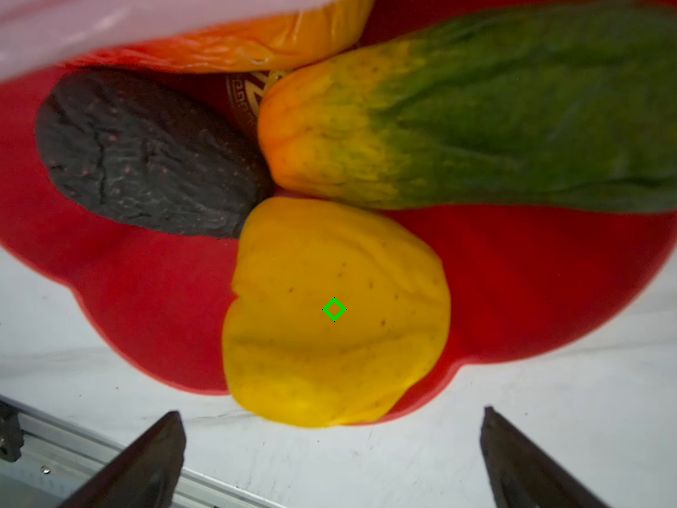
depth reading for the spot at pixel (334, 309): 7.7 centimeters
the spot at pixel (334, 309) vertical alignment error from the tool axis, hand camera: up: 4.3 centimeters
